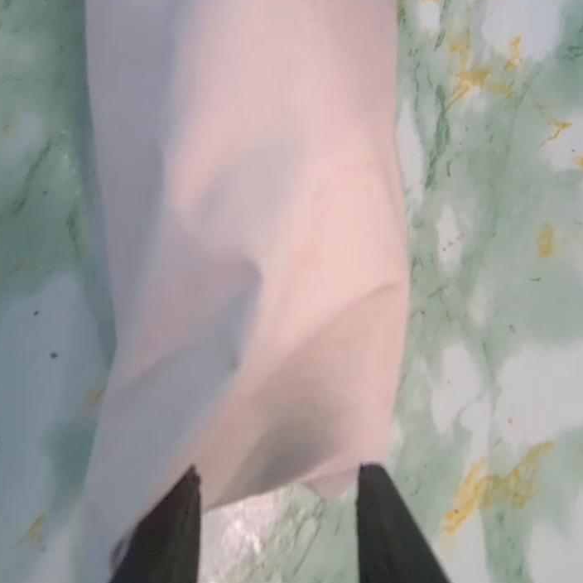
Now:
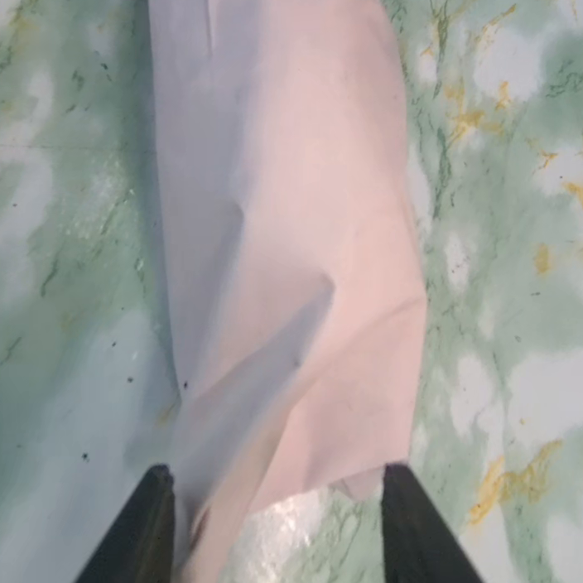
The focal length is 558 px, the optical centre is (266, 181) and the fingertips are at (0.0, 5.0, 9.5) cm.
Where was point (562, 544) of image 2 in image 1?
[546, 555]
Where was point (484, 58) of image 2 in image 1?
[495, 9]
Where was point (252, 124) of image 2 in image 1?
[186, 49]
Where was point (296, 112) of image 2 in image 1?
[251, 35]
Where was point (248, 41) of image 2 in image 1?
out of view
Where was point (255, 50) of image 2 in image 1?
out of view
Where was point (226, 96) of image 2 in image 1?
[158, 13]
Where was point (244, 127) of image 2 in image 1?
[176, 52]
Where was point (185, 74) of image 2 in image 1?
out of view
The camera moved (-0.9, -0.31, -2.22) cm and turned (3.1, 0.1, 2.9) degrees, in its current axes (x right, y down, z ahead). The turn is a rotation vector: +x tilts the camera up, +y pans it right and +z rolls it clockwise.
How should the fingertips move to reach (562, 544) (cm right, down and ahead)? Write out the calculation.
Same point in image 1: (546, 555)
Lens distortion: small
Without the rotation = (546, 555) rotated by (-3.1, -0.1, -2.9) degrees = (576, 585)
Shift in y = 585 - 544 = 41 px
Pixels from centre = 585 - 181 = 404 px
Depth = (focal length × move down - pixels from centre × move ahead) / shift = (558 × (-0.31) - 404 × (-2.22)) / 41 = (-172.98 - (-896.88)) / 41 = 723.9 / 41 = 17.7 cm
Right of the camera ≈ 9.4 cm
Down from the camera ≈ 10.8 cm
From the fingertips = (right, down, depth) - fingertips = (9.4, 10.8, 17.7) - (0.0, 5.0, 9.5) = (9.4, 5.8, 8.2) cm
Would the fingertips close on that exact spot? no
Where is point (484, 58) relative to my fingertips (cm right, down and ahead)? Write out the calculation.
Same point in image 1: (495, 9)
Lens distortion: small
Without the rotation = (495, 9) rotated by (-3.1, -0.1, -2.9) degrees = (482, 31)
Shift in y = 31 - 58 = -27 px
Pixels from centre = 31 - 181 = -150 px
Depth = (focal length × move down - pixels from centre × move ahead) / shift = (558 × (-0.31) - (-150) × (-2.22)) / (-27) = (-172.98 - 333) / (-27) = -505.98 / (-27) = 18.7 cm
Right of the camera ≈ 7.2 cm
Down from the camera ≈ -3.8 cm
From the fingertips = (right, down, depth) - fingertips = (7.2, -3.8, 18.7) - (0.0, 5.0, 9.5) = (7.2, -8.8, 9.2) cm
Would the fingertips close on that exact spot? no
